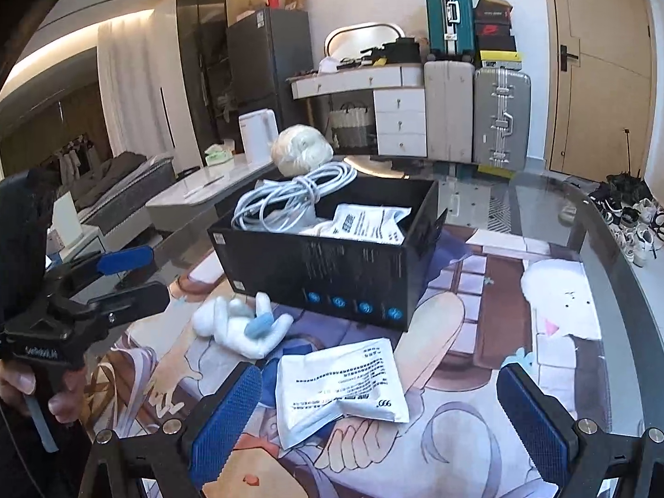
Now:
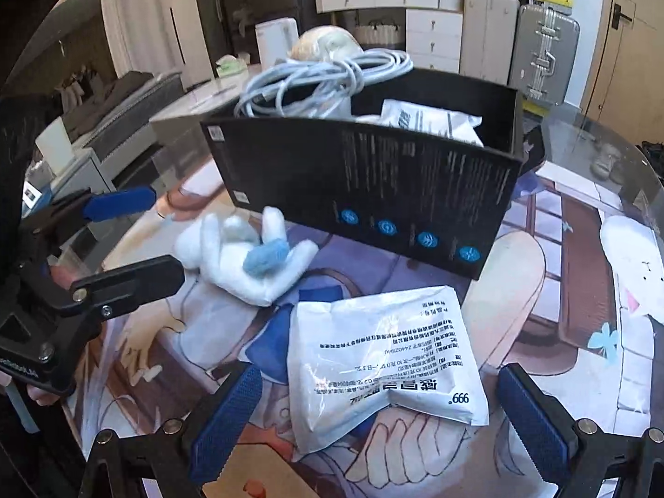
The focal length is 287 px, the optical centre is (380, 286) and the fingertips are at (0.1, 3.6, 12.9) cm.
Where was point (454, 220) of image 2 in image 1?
[379, 292]
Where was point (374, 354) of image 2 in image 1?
[331, 384]
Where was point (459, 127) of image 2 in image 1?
[387, 223]
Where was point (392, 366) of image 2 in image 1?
[343, 390]
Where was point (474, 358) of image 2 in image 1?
[400, 382]
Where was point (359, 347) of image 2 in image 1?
[322, 380]
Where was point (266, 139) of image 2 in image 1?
[255, 246]
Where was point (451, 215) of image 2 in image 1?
[376, 289]
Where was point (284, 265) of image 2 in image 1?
[270, 330]
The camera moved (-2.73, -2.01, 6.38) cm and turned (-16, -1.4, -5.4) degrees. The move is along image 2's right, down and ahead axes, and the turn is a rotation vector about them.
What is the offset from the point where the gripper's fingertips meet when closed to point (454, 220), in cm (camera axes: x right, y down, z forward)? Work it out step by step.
Match in image 1: (379, 292)
Lens distortion: small
Without the rotation = (379, 292) rotated by (16, 1.4, 5.4) degrees = (389, 210)
Shift in x = 389 - 454 = -65 px
Pixels from centre = 389 - 380 = 9 px
Depth = (focal length * move right - pixels from centre * move ahead) / shift = (287 * (-2.73) - 9 * 6.38) / (-65) = (-783.51 - 57.42) / (-65) = -840.93 / (-65) = 12.9 cm
Right of the camera ~ 3.5 cm
Down from the camera ~ -3.1 cm
From the fingertips = (right, down, depth) - fingertips = (3.5, -3.1, 12.9) - (0.1, 3.6, 12.9) = (3.4, -6.7, 0.0) cm
Between the fingers? no
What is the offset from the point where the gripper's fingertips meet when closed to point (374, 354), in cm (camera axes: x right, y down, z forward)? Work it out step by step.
Match in image 1: (331, 384)
Lens distortion: too large to triangulate
Depth by eye ~ 11.6 cm
Right of the camera = (x - centre x) * depth / focal length = (374 - 380) * 11.6 / 287 = -0.2 cm
Down from the camera = (y - centre y) * depth / focal length = (354 - 286) * 11.6 / 287 = 2.7 cm
From the fingertips = (right, down, depth) - fingertips = (-0.2, 2.7, 11.6) - (0.1, 3.6, 12.9) = (-0.3, -0.9, -1.3) cm
Between the fingers? maybe
